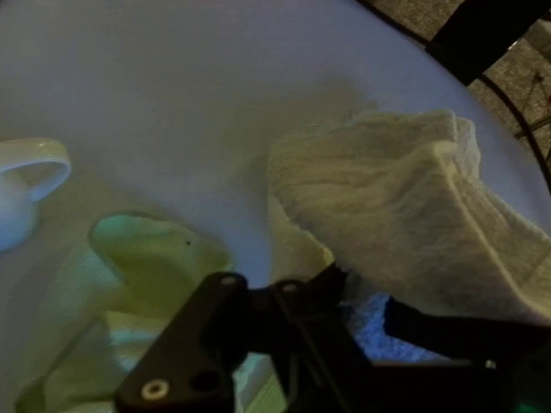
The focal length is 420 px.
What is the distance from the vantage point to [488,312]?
0.101 meters

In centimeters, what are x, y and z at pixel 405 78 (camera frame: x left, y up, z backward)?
(-12.0, 11.8, -38.7)

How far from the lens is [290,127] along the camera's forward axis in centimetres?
36.4

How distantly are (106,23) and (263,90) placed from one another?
0.491 feet

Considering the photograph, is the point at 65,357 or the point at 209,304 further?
the point at 65,357

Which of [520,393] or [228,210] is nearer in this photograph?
[520,393]

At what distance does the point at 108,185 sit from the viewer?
0.340 meters

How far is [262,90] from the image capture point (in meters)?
0.369

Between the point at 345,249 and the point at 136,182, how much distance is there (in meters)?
0.262

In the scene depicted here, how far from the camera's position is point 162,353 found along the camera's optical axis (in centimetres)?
9.7

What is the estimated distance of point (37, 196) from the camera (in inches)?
12.00

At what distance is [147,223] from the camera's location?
1.090 feet

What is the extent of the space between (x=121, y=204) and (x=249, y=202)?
3.99 inches

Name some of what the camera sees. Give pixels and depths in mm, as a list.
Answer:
- pale cloth (388,212): 117 mm

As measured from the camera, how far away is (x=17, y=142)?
0.819ft

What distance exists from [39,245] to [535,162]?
0.430 m

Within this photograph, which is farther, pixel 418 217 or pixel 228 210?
pixel 228 210

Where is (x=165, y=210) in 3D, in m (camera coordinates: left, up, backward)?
(0.088, -0.003, -0.340)
